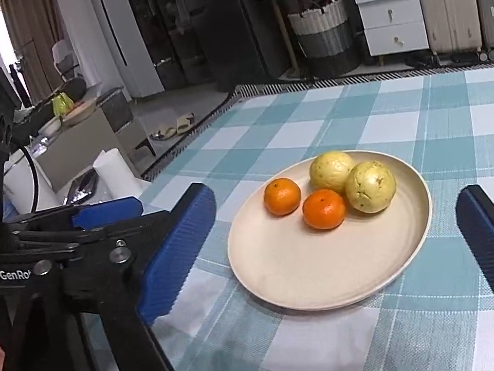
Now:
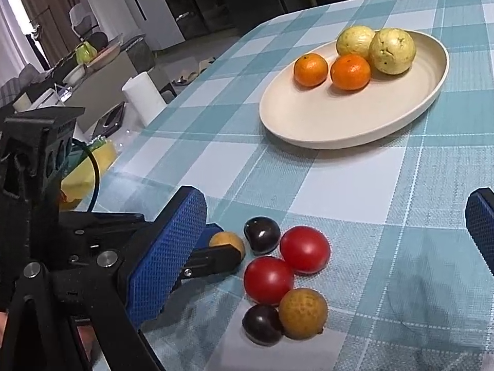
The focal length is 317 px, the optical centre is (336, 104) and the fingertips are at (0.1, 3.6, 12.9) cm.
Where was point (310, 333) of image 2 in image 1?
out of view
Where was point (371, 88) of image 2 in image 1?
[346, 227]
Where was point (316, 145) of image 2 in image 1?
[284, 304]
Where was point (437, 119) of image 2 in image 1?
[414, 274]
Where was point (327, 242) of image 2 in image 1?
out of view
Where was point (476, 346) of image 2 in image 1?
out of view
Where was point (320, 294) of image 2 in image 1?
out of view
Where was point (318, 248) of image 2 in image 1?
out of view
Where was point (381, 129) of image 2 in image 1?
[352, 292]
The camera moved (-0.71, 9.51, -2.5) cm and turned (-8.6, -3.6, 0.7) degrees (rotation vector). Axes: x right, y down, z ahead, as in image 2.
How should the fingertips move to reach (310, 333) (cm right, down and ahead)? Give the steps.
Same point in image 1: out of view, so can't triangulate
Estimated depth ≈ 14.1 cm
Right of the camera ≈ -1.4 cm
Down from the camera ≈ 12.7 cm
From the fingertips = (right, down, depth) − fingertips = (-1.4, 12.7, 14.1) − (0.1, 3.6, 12.9) = (-1.5, 9.1, 1.2) cm
Between the fingers? no
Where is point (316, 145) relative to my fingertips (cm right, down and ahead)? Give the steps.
Same point in image 1: (284, 304)
Lens distortion: too large to triangulate
Estimated depth ≈ 27.0 cm
Right of the camera = (x − centre x) × depth ÷ focal length = (316 − 336) × 27.0 ÷ 317 = -1.7 cm
Down from the camera = (y − centre y) × depth ÷ focal length = (145 − 104) × 27.0 ÷ 317 = 3.5 cm
From the fingertips = (right, down, depth) − fingertips = (-1.7, 3.5, 27.0) − (0.1, 3.6, 12.9) = (-1.8, -0.1, 14.1) cm
Between the fingers? no
